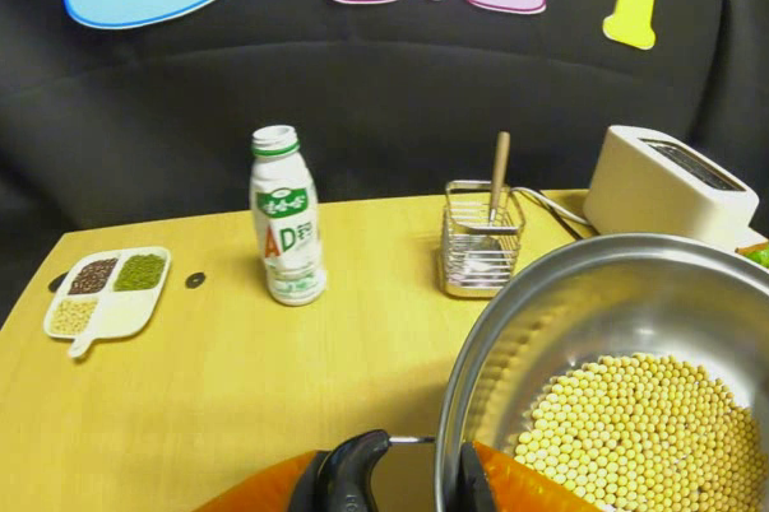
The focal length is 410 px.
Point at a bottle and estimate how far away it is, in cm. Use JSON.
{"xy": [282, 181], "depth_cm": 34.3}
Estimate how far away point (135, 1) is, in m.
0.376
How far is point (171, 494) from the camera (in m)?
0.251
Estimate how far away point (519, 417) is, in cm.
19.6
